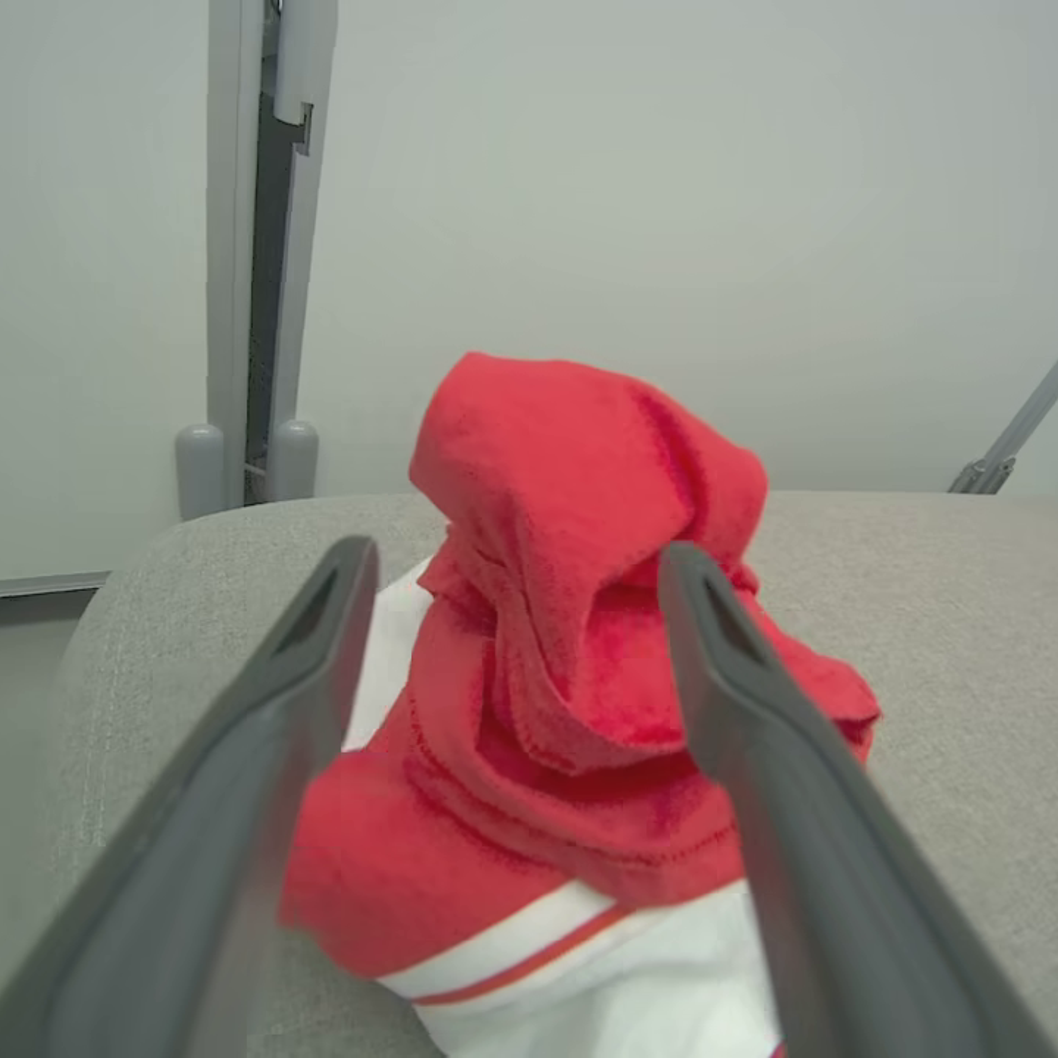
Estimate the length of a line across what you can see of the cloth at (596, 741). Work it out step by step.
True size ≈ 13.2 cm
Endpoints: (521, 983), (697, 421)
Size in pixels = sqrt((697 - 521)^2 + (983 - 421)^2) = 589 px
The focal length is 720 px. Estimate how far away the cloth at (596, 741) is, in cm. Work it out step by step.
Depth = focal length * true size / size in pixels = 720 * 13.2 / 589 = 16.1 cm
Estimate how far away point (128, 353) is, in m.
0.545
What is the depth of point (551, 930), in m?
0.158
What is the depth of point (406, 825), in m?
0.168
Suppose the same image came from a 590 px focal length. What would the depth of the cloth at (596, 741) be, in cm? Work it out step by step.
Depth = focal length * true size / size in pixels = 590 * 13.2 / 589 = 13.2 cm
